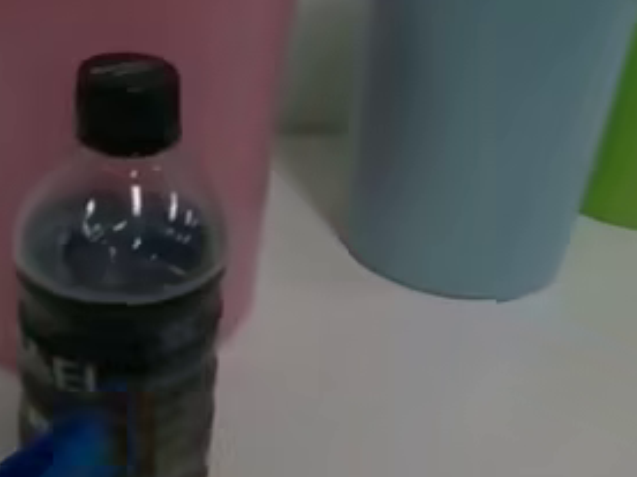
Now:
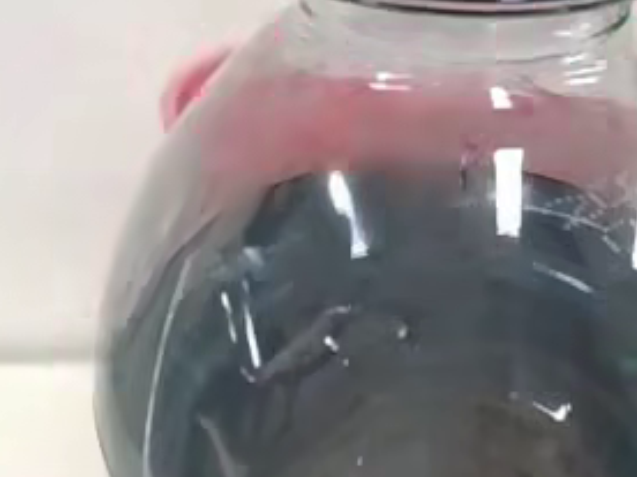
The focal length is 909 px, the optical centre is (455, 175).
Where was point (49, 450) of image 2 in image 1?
out of view
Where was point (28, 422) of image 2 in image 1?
out of view
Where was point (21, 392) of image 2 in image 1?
out of view
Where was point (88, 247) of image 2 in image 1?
out of view
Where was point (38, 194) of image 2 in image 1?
out of view
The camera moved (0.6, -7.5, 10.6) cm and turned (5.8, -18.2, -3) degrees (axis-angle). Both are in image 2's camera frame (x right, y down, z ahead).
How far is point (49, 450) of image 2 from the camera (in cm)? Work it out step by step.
Match in image 1: out of view, so can't triangulate
Estimated depth ≈ 44.3 cm
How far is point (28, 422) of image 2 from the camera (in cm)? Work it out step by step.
Match in image 1: out of view, so can't triangulate
Estimated depth ≈ 45.8 cm
